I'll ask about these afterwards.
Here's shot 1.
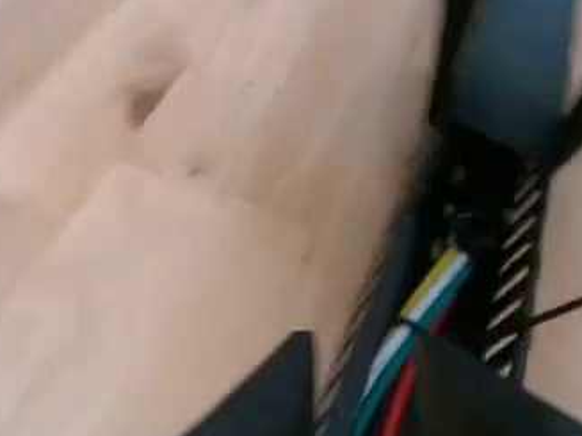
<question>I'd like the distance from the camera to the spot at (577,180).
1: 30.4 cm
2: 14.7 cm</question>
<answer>1</answer>
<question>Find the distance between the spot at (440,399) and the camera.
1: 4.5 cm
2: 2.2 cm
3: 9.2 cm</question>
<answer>3</answer>
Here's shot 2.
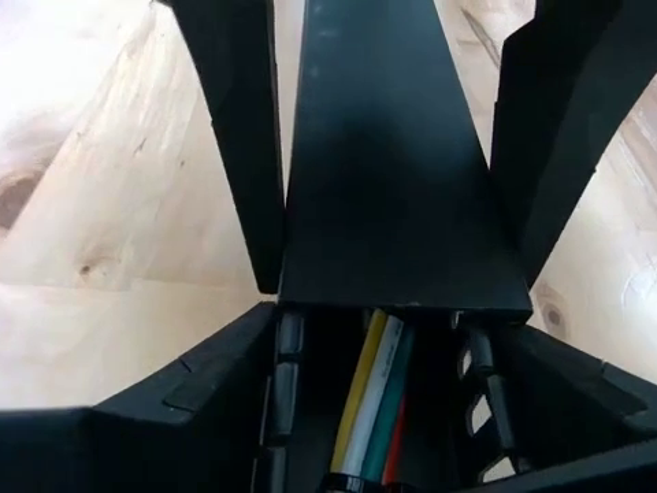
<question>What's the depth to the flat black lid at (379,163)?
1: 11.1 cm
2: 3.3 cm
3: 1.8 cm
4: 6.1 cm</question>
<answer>1</answer>
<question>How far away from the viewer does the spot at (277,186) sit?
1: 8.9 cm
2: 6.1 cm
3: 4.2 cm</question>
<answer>1</answer>
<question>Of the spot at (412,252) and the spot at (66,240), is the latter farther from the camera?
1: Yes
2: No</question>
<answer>1</answer>
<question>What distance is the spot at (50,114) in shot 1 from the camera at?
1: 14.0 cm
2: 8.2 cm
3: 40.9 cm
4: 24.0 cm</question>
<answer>4</answer>
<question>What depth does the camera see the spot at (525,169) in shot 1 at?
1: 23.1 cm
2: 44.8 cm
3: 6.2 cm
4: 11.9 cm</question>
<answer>1</answer>
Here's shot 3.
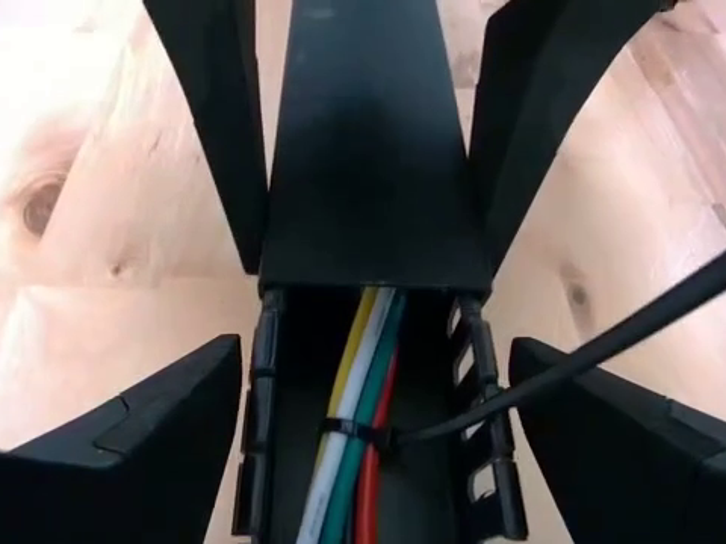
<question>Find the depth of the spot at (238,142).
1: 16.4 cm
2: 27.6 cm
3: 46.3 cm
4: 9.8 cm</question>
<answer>4</answer>
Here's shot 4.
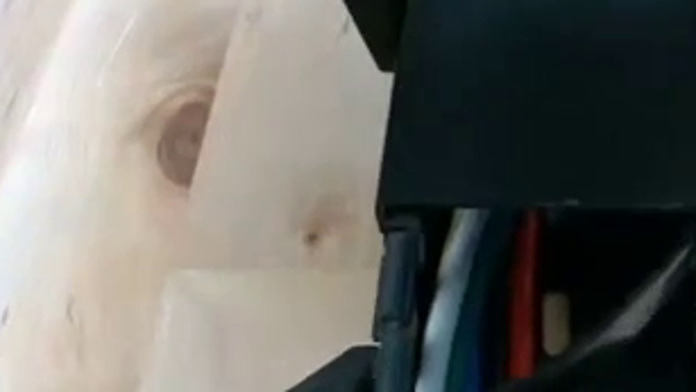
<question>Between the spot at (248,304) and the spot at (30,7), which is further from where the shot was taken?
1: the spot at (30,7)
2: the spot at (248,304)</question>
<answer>1</answer>
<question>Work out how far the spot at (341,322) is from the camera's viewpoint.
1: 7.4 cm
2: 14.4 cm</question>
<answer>2</answer>
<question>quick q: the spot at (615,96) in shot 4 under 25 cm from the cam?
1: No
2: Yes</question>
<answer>2</answer>
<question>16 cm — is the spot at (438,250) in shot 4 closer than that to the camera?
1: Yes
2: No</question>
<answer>1</answer>
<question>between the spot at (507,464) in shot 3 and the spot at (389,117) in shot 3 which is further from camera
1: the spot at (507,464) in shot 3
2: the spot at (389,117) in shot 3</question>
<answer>2</answer>
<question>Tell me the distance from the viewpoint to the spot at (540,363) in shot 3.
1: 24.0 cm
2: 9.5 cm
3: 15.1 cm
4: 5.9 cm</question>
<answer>2</answer>
